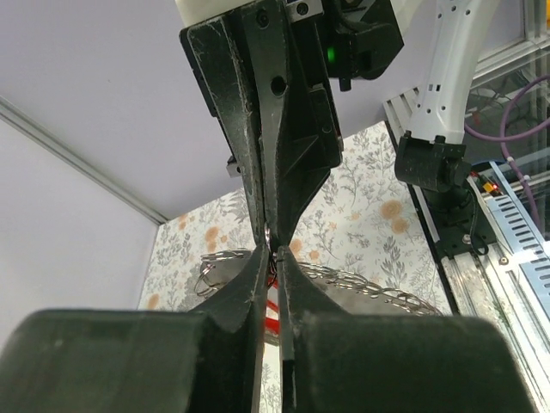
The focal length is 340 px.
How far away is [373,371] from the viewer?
0.032 m

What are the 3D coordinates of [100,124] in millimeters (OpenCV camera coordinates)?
(-426, -209, 799)

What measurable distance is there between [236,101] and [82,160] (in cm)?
86.4

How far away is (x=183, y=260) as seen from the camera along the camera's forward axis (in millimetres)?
856

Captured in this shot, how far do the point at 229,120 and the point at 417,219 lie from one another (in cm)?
47.4

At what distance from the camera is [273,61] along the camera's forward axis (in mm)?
159

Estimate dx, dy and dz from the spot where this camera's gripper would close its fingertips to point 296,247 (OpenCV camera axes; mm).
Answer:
(42, 54, 524)

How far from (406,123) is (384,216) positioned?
229 mm

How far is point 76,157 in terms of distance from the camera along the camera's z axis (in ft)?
2.829

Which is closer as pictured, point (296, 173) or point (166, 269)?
point (296, 173)

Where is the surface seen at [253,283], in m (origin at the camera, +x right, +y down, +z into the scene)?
(-0.007, 0.021, 0.099)

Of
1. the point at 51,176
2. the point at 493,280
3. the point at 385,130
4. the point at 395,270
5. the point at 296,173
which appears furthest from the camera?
the point at 51,176

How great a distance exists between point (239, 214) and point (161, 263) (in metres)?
0.267

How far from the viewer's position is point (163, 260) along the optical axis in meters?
0.907

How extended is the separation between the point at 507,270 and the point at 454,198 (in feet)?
0.398

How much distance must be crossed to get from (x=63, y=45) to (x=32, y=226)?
1.268 feet

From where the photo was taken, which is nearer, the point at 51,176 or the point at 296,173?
the point at 296,173

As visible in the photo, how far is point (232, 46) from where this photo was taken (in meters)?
0.163

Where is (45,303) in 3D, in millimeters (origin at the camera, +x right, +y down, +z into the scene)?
(-486, 194, 694)

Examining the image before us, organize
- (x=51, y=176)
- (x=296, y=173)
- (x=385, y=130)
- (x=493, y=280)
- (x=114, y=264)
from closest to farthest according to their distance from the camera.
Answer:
1. (x=296, y=173)
2. (x=493, y=280)
3. (x=385, y=130)
4. (x=51, y=176)
5. (x=114, y=264)

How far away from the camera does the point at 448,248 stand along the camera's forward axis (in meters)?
0.495

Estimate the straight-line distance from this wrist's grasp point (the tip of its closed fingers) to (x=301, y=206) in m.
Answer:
0.041

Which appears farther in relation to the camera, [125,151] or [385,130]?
[125,151]

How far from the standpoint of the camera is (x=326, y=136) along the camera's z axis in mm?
196

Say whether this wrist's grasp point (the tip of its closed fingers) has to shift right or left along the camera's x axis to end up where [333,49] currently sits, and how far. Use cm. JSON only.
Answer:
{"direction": "right", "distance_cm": 4.7}

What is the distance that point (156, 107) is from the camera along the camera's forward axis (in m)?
0.770

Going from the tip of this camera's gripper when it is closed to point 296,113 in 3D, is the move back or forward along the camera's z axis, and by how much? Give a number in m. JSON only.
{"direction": "forward", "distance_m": 0.037}
